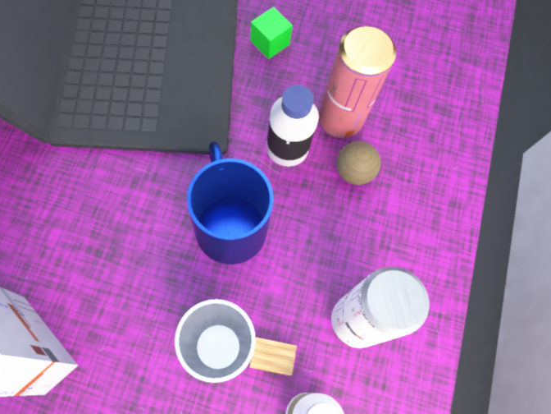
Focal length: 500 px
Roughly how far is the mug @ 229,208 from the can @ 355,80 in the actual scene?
18.5 centimetres.

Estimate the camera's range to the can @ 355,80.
47.2 centimetres.

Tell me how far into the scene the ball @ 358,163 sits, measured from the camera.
52.4 centimetres.

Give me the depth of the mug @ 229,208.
53.9 centimetres.

